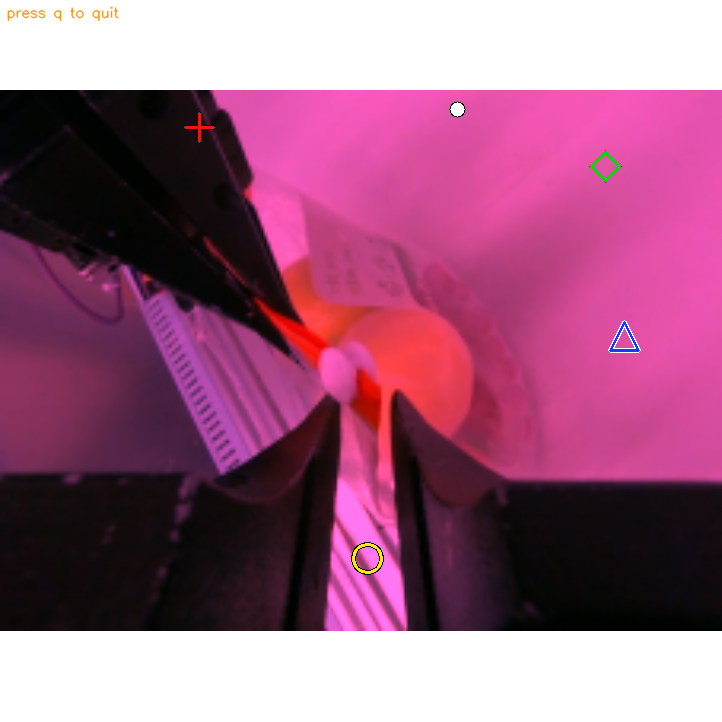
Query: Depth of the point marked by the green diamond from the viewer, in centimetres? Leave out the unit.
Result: 33.7
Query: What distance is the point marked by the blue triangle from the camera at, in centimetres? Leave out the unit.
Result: 31.6
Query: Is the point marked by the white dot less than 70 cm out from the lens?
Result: yep
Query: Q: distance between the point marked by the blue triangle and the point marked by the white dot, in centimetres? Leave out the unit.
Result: 24.4
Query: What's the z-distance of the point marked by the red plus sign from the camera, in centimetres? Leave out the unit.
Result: 12.2
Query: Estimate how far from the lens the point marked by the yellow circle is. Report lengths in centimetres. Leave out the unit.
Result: 37.1
